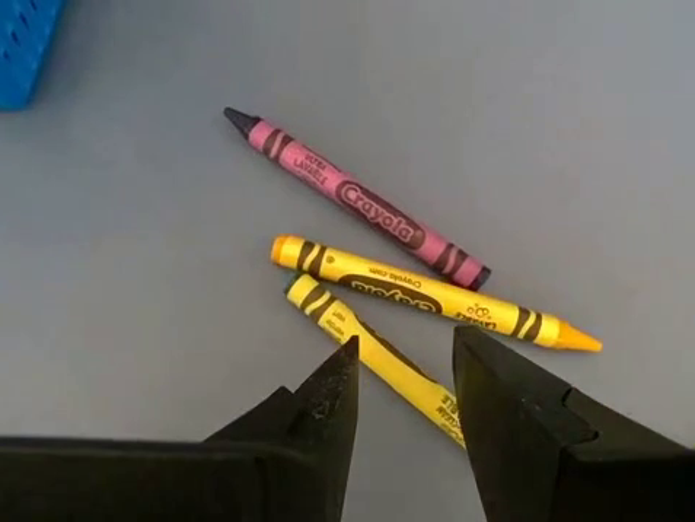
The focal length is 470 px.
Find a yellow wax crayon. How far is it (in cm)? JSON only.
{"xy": [373, 277], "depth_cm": 12.6}
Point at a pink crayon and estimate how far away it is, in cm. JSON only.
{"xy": [303, 162], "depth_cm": 13.7}
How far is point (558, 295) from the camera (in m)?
0.13
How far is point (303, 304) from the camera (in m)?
0.12
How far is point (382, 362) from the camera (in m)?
0.12
